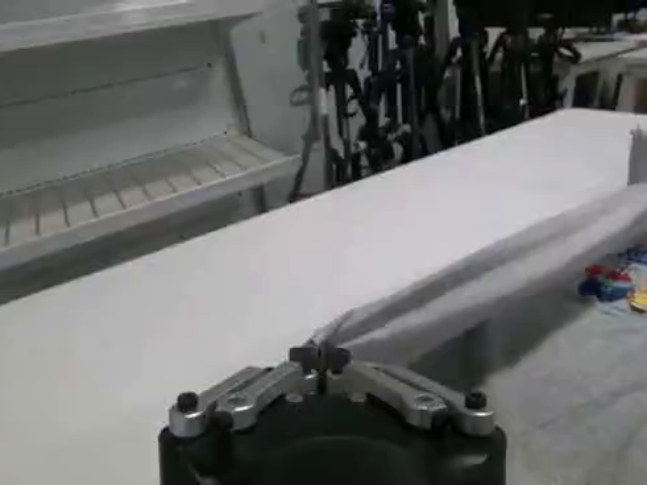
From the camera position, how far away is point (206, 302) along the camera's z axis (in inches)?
17.95

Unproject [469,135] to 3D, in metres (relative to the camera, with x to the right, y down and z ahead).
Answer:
(0.506, -0.374, 1.560)

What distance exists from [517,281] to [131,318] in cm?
36.6

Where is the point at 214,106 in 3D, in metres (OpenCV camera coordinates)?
(-0.327, -0.405, 1.275)

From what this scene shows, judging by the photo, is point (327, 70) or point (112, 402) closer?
point (112, 402)

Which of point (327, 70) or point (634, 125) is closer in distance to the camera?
point (634, 125)

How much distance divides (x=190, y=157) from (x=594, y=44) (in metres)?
1.669

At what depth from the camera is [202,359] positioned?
379 millimetres

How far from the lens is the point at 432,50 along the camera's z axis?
158.9 centimetres

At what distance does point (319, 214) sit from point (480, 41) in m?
1.179

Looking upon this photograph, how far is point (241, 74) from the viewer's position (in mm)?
1274

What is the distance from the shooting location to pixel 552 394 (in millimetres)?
313

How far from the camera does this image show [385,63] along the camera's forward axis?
126.2 centimetres

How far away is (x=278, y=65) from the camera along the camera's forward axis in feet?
4.357

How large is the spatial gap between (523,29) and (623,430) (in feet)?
5.139

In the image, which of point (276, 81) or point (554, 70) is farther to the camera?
point (554, 70)

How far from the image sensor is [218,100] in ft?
4.178
